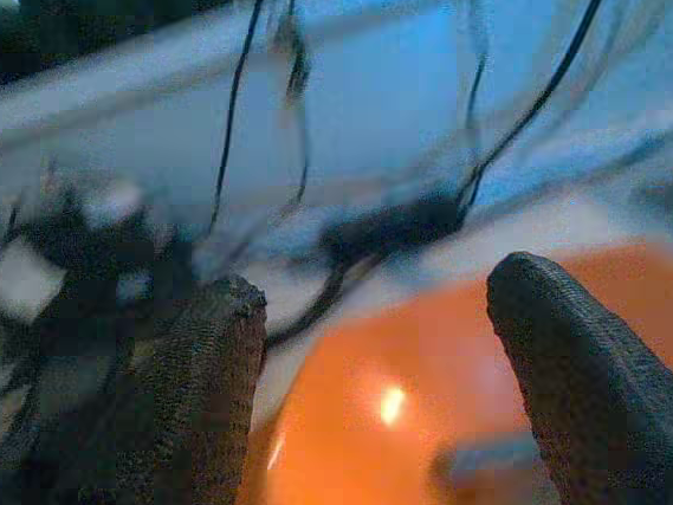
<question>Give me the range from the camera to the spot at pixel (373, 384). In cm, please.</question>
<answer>Approx. 20.9 centimetres.</answer>
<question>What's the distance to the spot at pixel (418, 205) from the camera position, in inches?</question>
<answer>Approx. 17.0 inches.</answer>
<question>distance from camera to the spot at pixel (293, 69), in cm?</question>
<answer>Approx. 42.1 centimetres.</answer>
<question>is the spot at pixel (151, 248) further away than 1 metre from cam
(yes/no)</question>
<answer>No.</answer>
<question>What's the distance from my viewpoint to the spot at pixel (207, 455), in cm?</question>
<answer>Approx. 6.8 centimetres.</answer>
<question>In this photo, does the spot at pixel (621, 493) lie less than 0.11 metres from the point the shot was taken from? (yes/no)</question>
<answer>Yes.</answer>
